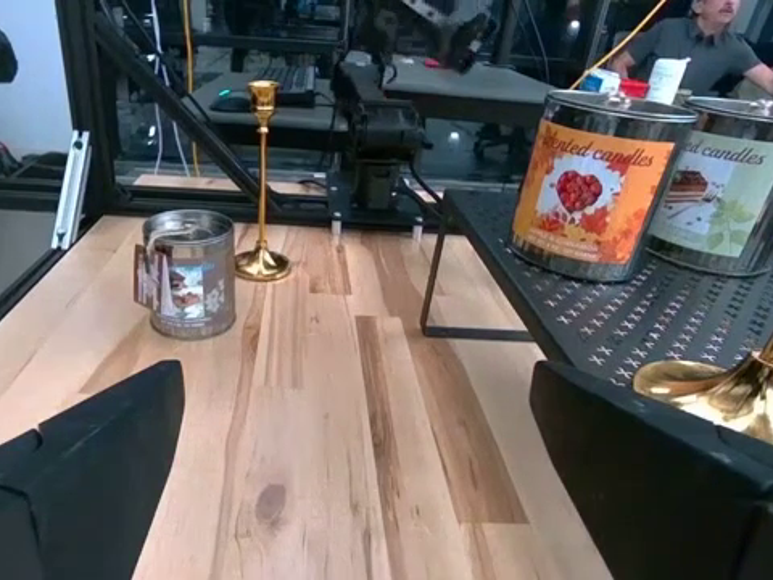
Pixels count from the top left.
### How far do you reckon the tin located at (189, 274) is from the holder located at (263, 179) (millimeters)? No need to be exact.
161mm.

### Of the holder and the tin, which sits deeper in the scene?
The holder.

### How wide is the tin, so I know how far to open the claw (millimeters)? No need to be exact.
81mm.

